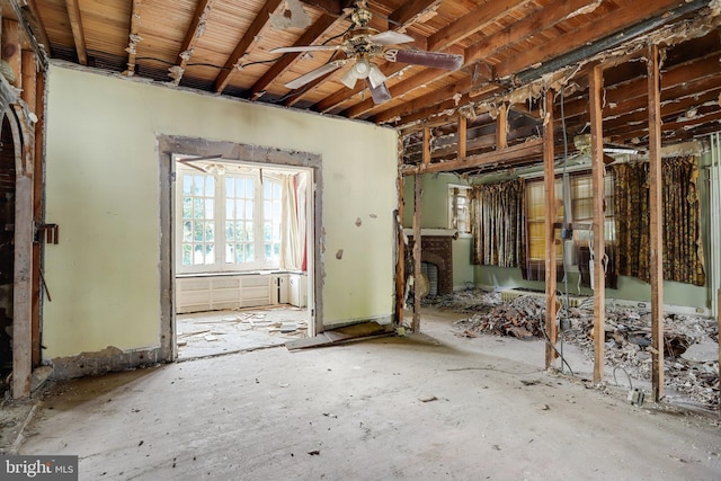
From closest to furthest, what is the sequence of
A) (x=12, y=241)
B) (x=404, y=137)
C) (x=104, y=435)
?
(x=104, y=435), (x=12, y=241), (x=404, y=137)

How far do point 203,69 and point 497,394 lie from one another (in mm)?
4065

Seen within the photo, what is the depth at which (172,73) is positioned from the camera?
11.5 ft

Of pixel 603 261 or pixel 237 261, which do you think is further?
pixel 237 261

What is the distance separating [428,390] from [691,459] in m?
1.63

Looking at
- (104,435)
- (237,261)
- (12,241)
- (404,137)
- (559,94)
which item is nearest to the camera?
(104,435)

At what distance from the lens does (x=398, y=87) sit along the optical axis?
13.0 ft

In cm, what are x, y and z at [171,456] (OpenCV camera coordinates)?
(-110, 126, 210)

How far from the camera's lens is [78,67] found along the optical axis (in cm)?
329

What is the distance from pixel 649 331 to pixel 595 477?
12.0 feet

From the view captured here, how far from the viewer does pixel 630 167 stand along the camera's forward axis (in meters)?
6.20

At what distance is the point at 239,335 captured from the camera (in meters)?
4.90

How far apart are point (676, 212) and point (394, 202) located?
4.59 meters

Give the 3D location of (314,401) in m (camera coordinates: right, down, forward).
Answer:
(-0.36, 1.27, 2.84)

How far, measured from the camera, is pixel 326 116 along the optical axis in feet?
15.3

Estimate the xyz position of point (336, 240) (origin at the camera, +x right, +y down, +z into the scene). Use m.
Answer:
(-0.32, 0.00, 4.73)

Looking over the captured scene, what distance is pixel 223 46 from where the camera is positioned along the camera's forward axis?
3.20 m

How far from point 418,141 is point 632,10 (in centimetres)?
364

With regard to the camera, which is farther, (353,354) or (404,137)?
(404,137)

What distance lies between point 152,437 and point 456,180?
7922 millimetres

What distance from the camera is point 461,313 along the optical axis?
648 cm

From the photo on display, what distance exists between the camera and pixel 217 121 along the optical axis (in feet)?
13.0

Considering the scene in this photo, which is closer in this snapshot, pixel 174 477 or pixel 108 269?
pixel 174 477
